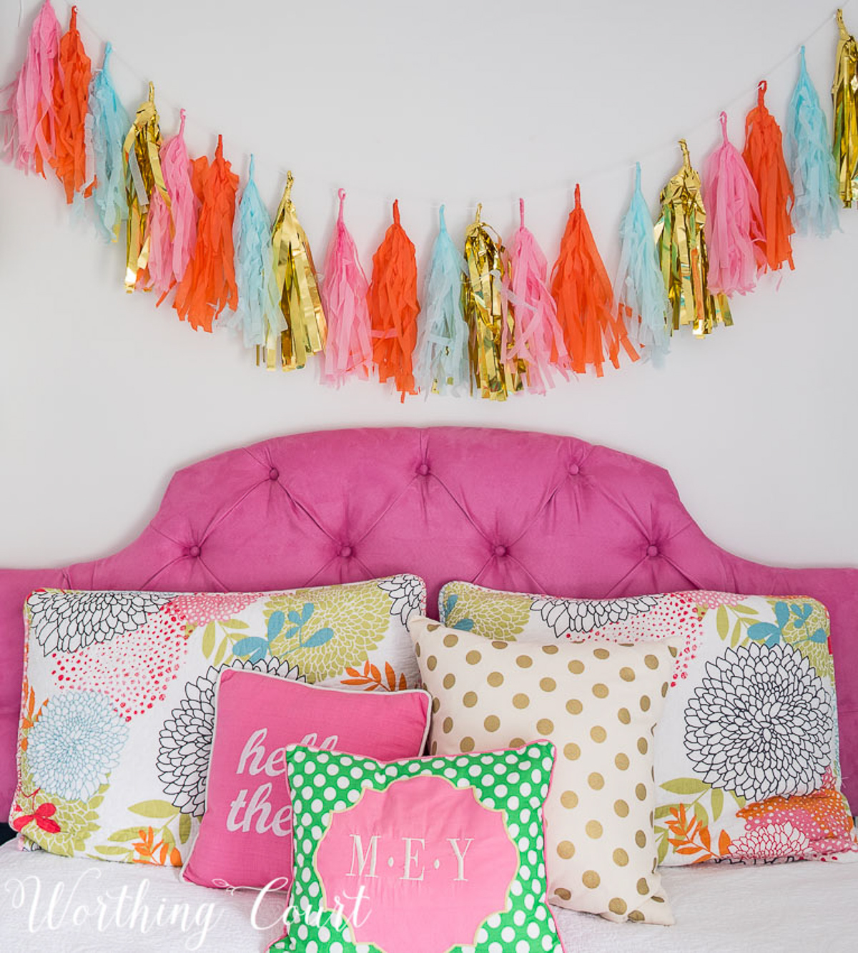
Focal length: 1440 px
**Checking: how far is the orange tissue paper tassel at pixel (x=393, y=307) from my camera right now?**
2.52 m

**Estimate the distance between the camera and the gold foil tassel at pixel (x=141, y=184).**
2.50 m

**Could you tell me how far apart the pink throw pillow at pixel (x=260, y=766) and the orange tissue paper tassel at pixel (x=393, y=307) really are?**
0.85 m

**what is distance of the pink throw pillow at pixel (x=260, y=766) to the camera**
2.13 m

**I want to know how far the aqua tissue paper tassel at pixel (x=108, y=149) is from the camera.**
2.52 m

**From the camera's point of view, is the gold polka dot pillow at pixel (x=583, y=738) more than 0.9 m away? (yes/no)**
Yes

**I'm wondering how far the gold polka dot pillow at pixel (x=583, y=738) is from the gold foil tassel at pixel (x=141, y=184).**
1.22 m

